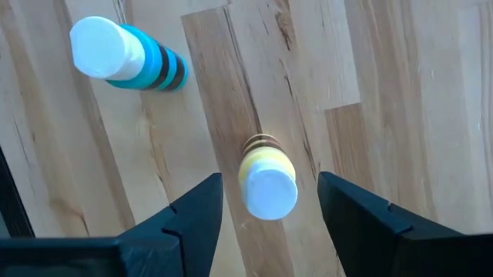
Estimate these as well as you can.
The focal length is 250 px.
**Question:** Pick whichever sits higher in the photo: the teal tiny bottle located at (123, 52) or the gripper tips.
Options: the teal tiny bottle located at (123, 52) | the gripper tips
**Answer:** the teal tiny bottle located at (123, 52)

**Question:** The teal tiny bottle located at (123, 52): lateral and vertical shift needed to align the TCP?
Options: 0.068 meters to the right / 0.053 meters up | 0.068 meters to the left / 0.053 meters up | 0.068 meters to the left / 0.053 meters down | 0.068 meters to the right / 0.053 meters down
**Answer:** 0.068 meters to the left / 0.053 meters up

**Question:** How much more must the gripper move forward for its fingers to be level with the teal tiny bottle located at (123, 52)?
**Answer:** 0.022 meters

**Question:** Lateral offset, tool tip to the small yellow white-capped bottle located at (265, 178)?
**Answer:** 0.004 meters to the left

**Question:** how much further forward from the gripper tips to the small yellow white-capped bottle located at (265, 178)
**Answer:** 0.009 meters

